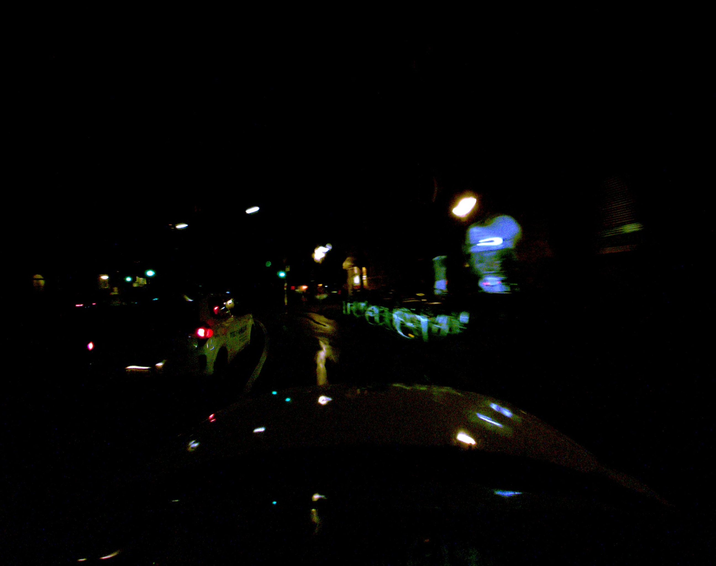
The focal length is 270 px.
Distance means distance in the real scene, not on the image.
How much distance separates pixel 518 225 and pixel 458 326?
5.34m

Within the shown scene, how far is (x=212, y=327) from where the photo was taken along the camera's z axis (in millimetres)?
4090

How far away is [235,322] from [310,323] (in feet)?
17.5

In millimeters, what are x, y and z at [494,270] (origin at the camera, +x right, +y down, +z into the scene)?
(5144, -398, 10452)

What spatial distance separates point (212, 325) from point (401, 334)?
418cm

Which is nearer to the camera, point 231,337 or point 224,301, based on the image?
point 231,337

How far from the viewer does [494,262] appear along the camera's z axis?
10469mm

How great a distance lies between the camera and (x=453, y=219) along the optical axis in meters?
12.5

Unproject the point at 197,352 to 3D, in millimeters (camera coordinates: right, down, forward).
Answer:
(-2239, 941, 3613)

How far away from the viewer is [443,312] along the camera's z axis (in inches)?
238

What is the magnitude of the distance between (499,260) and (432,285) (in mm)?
4338

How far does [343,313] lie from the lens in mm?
12037

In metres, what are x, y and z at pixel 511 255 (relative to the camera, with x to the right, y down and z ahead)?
(5.39, -0.92, 9.73)

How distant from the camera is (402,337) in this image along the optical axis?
6.56 metres

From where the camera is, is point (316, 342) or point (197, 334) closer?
point (197, 334)

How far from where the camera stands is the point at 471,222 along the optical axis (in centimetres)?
1152

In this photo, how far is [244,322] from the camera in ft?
19.3

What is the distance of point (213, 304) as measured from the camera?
4.66 meters

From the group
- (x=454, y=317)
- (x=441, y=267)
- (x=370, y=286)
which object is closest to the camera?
(x=454, y=317)

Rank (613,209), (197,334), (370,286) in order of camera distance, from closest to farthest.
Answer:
(197,334), (613,209), (370,286)

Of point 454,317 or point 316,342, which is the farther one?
point 316,342

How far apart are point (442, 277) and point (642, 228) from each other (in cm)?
810

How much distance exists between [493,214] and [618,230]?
435cm
